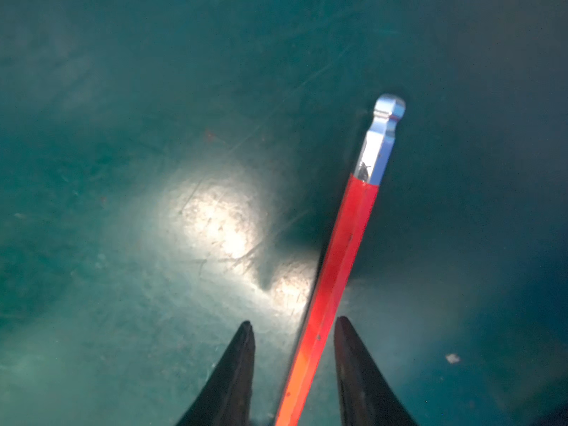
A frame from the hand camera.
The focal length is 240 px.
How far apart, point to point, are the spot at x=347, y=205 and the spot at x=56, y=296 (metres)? Roughly 0.147 metres in a straight line.
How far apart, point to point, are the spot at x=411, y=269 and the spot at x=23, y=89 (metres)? Roughly 0.171 metres in a straight line.
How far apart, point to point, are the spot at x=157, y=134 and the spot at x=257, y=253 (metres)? Roughly 0.061 metres in a straight line.
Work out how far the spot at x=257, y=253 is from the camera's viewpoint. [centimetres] The depth is 10.7 centimetres.
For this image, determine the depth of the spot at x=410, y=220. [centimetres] The spot at x=410, y=220 sits about 9.7 centimetres away.
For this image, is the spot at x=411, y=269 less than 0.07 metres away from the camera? No
